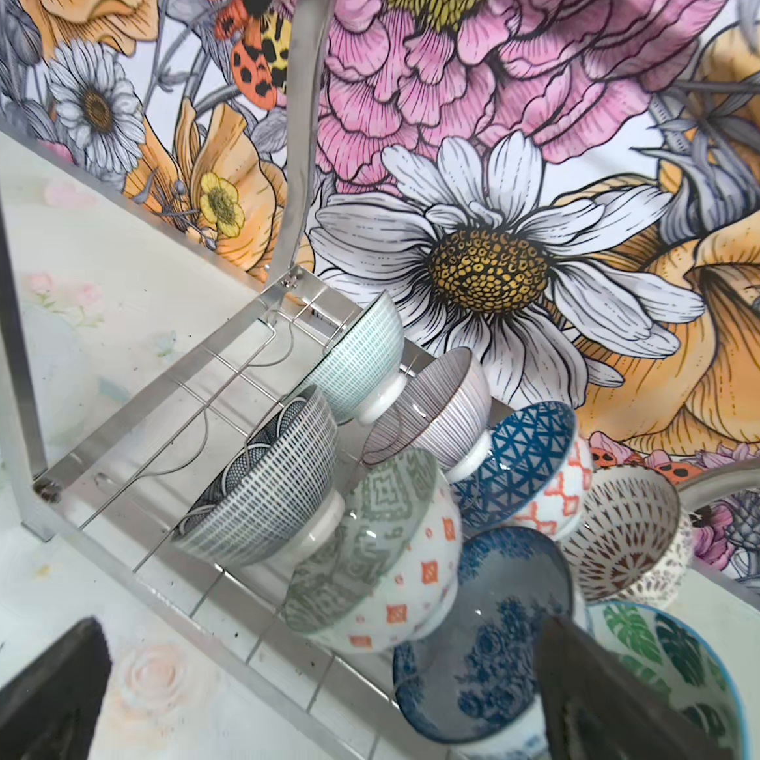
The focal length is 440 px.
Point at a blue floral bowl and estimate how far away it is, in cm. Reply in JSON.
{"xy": [466, 688], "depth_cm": 25.8}
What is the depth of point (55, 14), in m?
0.445
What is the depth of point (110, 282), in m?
0.418
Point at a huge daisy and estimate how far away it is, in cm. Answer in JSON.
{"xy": [479, 259], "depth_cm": 40.4}
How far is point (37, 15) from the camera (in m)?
0.455
